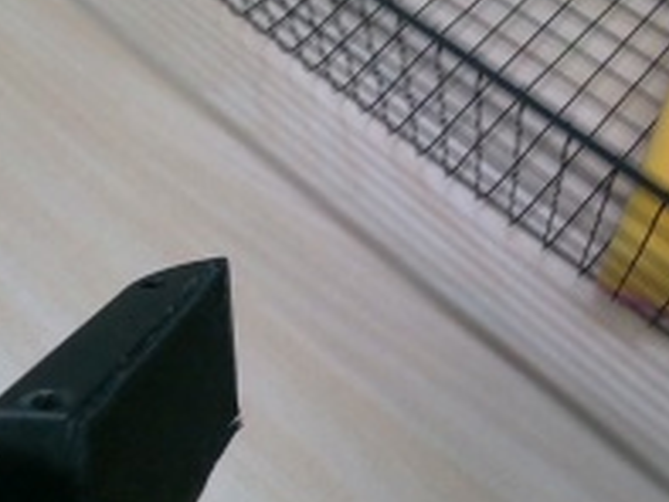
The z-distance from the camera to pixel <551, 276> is 9 in.
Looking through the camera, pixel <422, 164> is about 10 in away.
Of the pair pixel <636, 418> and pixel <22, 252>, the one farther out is pixel <22, 252>.
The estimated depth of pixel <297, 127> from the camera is 10 in.
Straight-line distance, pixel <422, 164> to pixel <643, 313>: 3 in.
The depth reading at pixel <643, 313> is 8 in.
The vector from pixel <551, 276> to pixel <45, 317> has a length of 6 in.
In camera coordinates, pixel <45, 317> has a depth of 10 in.
